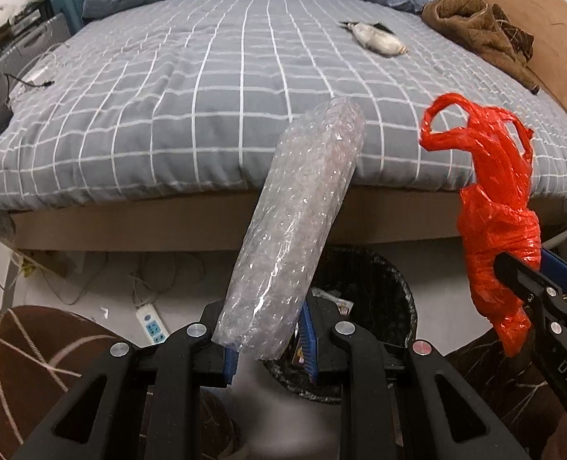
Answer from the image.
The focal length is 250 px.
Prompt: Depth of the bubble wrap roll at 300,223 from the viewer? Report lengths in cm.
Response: around 8.8 centimetres

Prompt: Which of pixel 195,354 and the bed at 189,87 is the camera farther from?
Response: the bed at 189,87

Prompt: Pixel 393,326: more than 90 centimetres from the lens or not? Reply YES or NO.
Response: NO

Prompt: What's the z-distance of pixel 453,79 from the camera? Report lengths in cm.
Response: around 33.1 centimetres

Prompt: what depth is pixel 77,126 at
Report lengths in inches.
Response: around 8.4 inches

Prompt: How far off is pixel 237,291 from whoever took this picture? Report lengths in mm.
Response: around 81 millimetres

